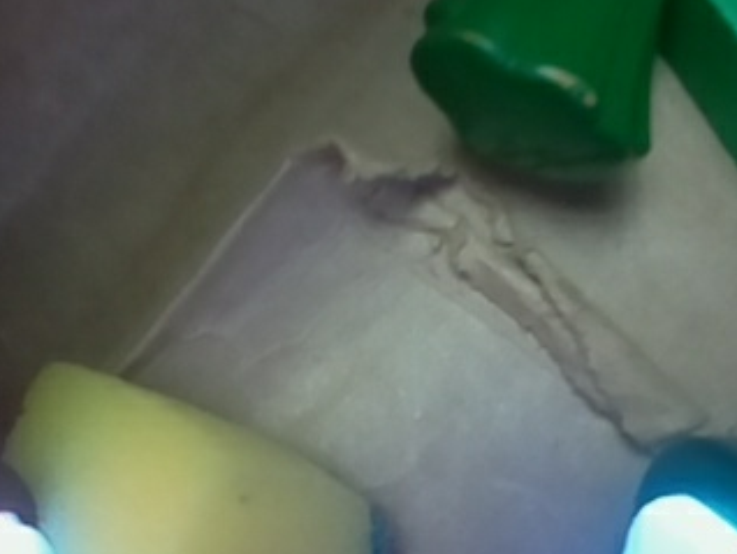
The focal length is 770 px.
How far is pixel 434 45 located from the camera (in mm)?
65

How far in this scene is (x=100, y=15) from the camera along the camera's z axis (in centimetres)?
7.8

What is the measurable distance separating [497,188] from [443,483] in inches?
1.23

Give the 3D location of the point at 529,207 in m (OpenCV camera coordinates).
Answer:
(0.018, -0.008, 0.084)

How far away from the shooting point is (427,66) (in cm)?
6.7

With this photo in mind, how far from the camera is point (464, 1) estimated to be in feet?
0.215

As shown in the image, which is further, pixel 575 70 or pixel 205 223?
pixel 205 223

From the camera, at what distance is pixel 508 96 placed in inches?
2.54

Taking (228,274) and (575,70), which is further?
(228,274)

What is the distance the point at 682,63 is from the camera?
84 mm

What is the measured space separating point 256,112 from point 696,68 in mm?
48

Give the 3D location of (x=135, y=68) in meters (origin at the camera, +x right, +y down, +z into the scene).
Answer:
(-0.026, -0.023, 0.082)

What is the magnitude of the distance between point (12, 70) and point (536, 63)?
5.1 centimetres

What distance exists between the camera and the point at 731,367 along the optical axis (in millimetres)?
78

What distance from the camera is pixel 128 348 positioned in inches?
3.22

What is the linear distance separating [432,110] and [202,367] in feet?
0.125

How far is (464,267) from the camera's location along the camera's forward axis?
81mm

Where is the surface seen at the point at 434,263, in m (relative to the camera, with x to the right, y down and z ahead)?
(0.007, -0.001, 0.081)

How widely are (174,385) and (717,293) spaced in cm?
5.7

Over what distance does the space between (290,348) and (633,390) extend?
35mm

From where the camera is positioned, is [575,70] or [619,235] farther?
[619,235]
